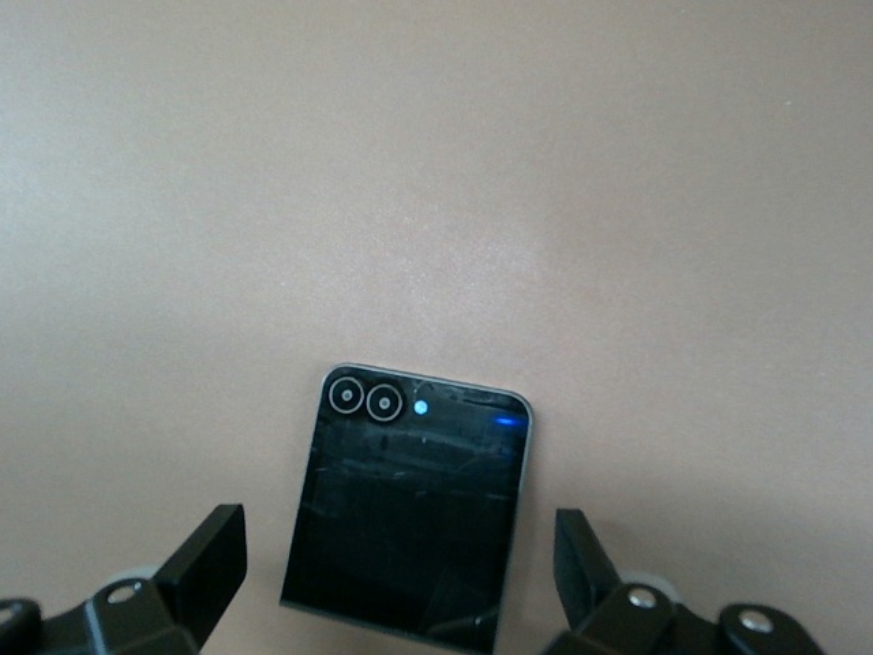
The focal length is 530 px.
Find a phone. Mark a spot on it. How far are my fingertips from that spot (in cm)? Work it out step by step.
Where the fingertips would meet: at (405, 521), depth: about 16.4 cm
Phone: at (401, 542), depth: about 18.0 cm
Ahead = object depth - fingertip depth = 18.0 - 16.4 = 1.6 cm
Right of the fingertips: about -0.2 cm
Down from the fingertips: about 1.3 cm
Total distance = sqrt(ahead^2 + right^2 + down^2) = sqrt(1.6^2 + (-0.2)^2 + 1.3^2) = 2.1 cm
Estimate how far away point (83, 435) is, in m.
0.209
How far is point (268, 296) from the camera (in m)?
0.203
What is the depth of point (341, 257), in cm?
20.1
